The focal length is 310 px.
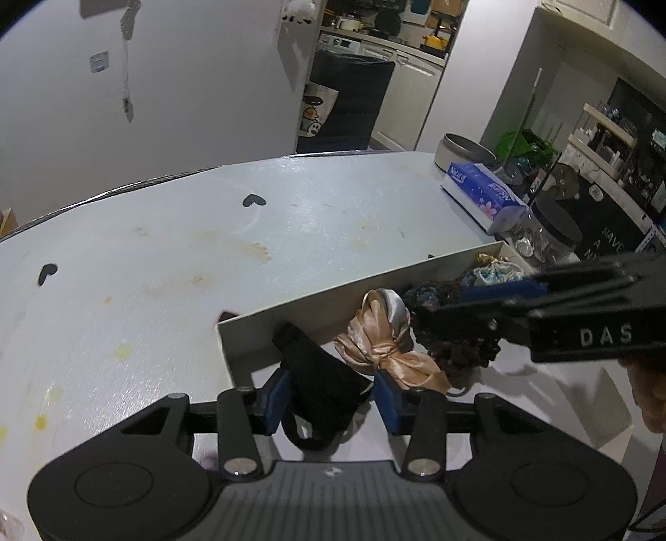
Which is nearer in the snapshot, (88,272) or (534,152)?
(88,272)

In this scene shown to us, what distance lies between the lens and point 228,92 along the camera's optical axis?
0.762 metres

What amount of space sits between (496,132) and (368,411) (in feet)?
5.986

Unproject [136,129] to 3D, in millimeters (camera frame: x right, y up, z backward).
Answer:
(-591, 527, -689)

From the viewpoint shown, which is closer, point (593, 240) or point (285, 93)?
point (285, 93)

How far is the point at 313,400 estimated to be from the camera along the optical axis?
0.180 m

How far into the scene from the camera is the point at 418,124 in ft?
5.746

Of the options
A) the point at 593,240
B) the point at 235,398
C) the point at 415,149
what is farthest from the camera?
the point at 415,149

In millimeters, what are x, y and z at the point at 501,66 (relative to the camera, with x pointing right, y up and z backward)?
(885, 1240, -1078)

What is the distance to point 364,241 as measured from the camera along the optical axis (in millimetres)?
336

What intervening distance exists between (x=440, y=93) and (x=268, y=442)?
2012 millimetres

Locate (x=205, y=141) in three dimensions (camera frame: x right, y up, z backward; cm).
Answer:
(-41.5, 53.4, -85.7)

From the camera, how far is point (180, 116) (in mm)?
745

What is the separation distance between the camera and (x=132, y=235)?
0.276m

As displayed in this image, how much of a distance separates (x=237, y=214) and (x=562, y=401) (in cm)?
40.9

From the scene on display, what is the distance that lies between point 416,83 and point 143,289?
2.102 meters

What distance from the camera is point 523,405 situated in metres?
0.238

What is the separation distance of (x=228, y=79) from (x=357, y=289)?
0.903m

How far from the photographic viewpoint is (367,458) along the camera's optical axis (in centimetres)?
19.4

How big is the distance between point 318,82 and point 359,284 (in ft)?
3.526

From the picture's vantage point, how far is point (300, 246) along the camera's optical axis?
31.1 centimetres

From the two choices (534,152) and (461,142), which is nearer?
(461,142)

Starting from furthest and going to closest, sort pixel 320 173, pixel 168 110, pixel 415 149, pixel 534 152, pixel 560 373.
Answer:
pixel 415 149 > pixel 534 152 > pixel 168 110 > pixel 320 173 > pixel 560 373
